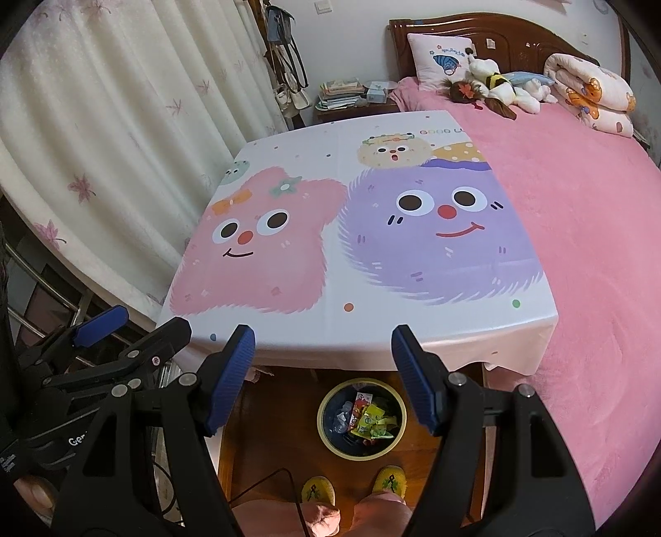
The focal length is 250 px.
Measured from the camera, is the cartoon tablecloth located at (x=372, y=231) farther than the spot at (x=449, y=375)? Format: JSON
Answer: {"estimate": true}
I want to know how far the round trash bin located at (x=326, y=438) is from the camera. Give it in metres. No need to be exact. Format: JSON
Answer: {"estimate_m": 0.58}
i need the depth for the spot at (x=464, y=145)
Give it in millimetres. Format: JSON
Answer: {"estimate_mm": 484}
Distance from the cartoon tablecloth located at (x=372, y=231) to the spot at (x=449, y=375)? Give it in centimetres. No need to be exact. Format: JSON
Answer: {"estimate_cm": 33}
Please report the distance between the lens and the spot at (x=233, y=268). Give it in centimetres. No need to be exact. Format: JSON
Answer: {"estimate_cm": 43}
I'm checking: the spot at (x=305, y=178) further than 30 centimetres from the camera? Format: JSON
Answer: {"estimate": true}
